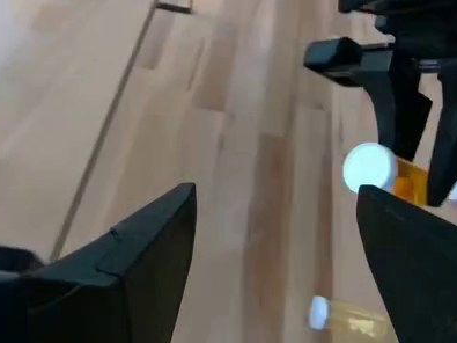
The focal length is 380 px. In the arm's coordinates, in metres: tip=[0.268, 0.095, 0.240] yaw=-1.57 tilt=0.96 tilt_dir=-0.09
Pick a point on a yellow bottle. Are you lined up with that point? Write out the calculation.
Yellow bottle: at (336, 315)
Going straight down, the gripper lands at: (222, 331)
Error right in the picture: about 0.103 m
Error up in the picture: about 0.015 m
Picture right, in the arm's axes = (cos(yaw), sin(yaw)) = (cos(-1.57), sin(-1.57)) = (0.001, -1.000)
Picture up, in the arm's axes = (-sin(yaw), cos(yaw)) = (1.000, 0.001)
Move = error right * picture right + error up * picture up = 0.103 * (0.001, -1.000) + 0.015 * (1.000, 0.001) = (0.015, -0.103) m
New position = tip + move = (0.268, 0.095) + (0.015, -0.103) = (0.283, -0.008) m
Distance to move = sqrt(0.015^2 + (-0.103)^2) = 0.104 m
Lined up (within 0.02 m)? 0.104 >= 0.02, so no
